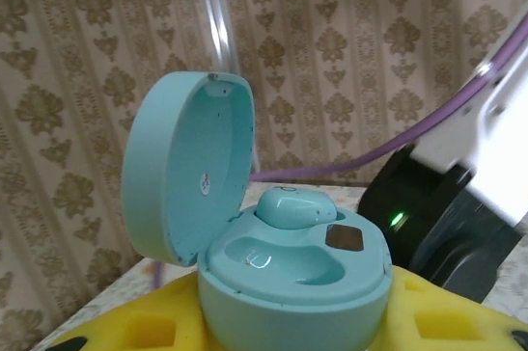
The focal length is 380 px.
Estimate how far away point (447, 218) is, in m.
0.19
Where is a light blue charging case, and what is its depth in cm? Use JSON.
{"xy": [261, 304], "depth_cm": 6.0}
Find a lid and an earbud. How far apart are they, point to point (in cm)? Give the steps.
Lid: pixel (189, 145), depth ≈ 7.8 cm
Earbud: pixel (284, 207), depth ≈ 8.8 cm
Gap across the image ≈ 2.4 cm
Depth gap = 8.8 − 7.8 = 1.0 cm
Straight-line distance = √(gap across the image² + depth gap²) = √(2.4² + 1.0²) = 2.6 cm
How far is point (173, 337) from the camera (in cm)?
6.8
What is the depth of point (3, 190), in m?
0.49
